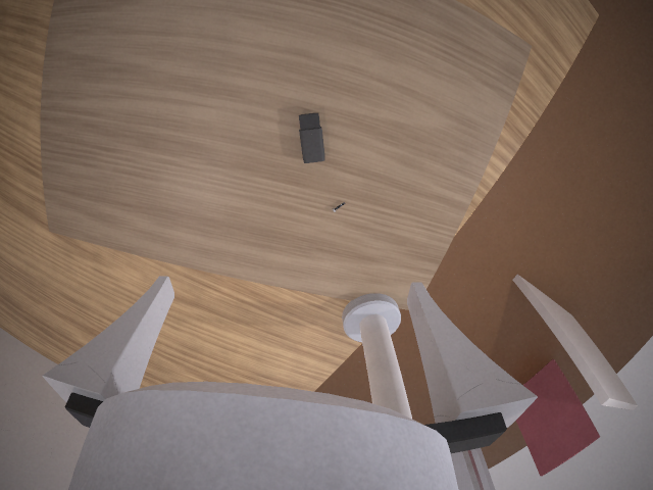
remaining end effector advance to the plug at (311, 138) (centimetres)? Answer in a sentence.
Along the tool axis, the plug at (311, 138) sits beyond the tool tip by 25.1 centimetres.
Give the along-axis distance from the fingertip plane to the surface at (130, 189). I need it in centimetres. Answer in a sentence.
Depth-wise, along the approach, the surface at (130, 189) lies in front of the fingers by 25.2 centimetres.
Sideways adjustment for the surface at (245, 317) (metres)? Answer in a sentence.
The horizontal offset in the image from the tool tip to the surface at (245, 317) is 0.107 metres to the left.
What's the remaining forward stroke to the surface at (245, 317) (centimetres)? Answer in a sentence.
Along the tool axis, the surface at (245, 317) sits beyond the tool tip by 24.8 centimetres.
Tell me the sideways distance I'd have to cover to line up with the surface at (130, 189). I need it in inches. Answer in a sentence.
The sideways correction needed to align the end effector with the surface at (130, 189) is 9.3 inches to the left.
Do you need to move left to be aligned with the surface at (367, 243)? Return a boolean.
false
